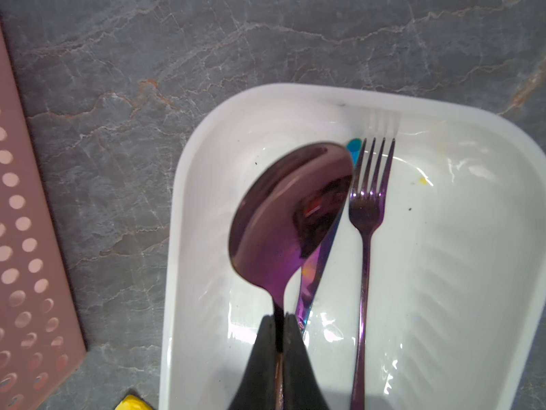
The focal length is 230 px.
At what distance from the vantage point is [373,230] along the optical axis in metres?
0.159

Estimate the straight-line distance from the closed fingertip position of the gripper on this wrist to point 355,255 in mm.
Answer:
92

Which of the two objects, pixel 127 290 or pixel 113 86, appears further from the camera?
pixel 127 290

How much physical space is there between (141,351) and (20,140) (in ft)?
0.592

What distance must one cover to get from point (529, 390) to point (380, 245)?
153mm

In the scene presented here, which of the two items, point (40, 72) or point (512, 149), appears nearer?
point (512, 149)

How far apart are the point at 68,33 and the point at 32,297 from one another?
0.586 feet

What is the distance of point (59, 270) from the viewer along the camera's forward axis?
188 millimetres

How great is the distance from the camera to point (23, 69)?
17.2cm

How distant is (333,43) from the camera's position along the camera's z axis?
5.75 inches

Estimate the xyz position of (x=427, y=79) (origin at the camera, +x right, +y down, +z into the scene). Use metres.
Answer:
(0.099, -0.075, 0.143)

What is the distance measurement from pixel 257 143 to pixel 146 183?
0.091 m

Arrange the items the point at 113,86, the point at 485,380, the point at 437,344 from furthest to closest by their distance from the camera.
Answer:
the point at 113,86, the point at 437,344, the point at 485,380

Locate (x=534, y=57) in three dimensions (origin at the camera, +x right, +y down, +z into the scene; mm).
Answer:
(159, -84, 134)

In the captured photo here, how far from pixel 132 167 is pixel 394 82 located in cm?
19.4

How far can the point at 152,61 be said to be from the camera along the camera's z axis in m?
0.161

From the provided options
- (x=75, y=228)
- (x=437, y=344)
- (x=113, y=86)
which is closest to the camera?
(x=437, y=344)

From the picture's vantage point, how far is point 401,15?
13.9cm

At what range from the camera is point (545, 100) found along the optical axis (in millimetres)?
137

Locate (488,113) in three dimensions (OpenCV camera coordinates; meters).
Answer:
(0.086, -0.034, 0.089)

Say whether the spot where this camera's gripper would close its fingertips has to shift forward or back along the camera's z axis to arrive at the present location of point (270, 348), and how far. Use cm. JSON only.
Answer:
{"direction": "back", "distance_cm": 2.1}

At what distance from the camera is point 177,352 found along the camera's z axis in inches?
4.87

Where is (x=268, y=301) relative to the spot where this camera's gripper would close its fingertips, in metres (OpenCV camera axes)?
(-0.003, 0.021, 0.083)

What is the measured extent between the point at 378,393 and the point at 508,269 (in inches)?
5.30

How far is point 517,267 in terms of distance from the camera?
0.101 m

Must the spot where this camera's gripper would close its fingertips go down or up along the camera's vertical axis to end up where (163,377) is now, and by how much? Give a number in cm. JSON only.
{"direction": "down", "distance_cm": 3.5}
